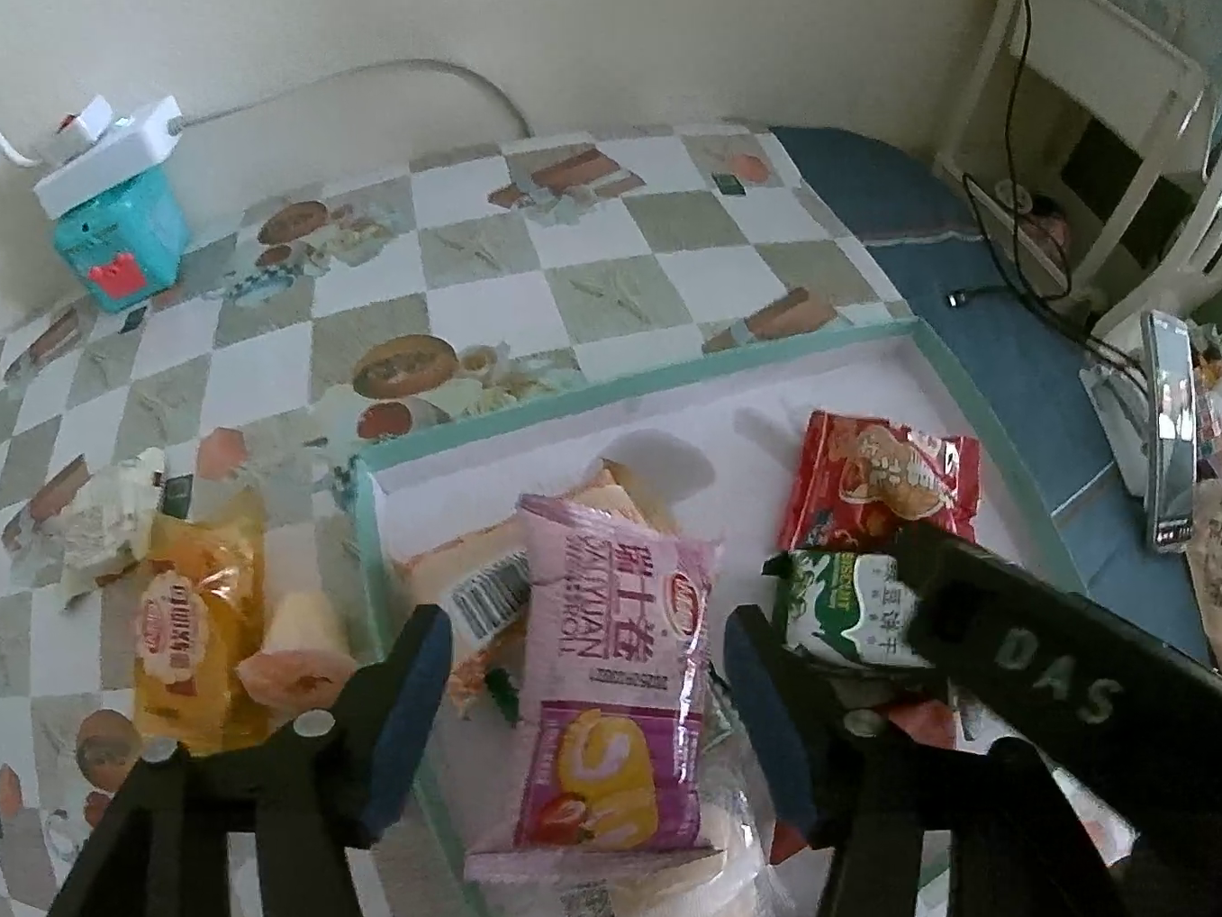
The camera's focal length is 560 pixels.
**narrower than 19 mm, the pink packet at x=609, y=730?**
No

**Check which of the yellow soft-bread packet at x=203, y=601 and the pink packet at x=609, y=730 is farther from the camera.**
The yellow soft-bread packet

